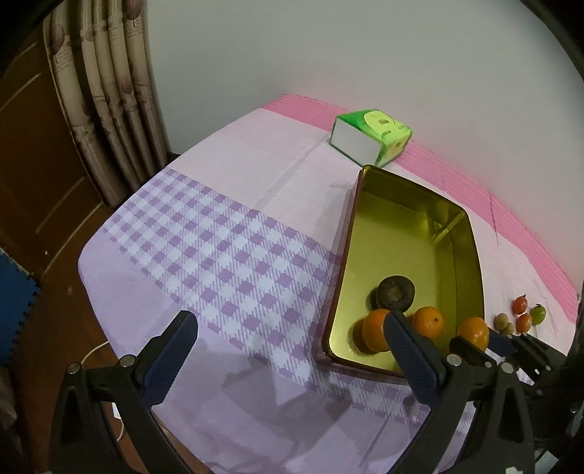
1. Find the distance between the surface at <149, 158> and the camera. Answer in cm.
86.9 centimeters.
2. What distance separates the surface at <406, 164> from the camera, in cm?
37.4 centimeters.
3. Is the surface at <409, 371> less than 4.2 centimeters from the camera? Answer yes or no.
No.
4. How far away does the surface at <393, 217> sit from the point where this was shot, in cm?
28.6 centimeters.
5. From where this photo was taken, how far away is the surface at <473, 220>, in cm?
32.1 centimeters.
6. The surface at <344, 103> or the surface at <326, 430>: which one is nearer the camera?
The surface at <326, 430>.
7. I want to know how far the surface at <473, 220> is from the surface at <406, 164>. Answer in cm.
17.2 centimeters.
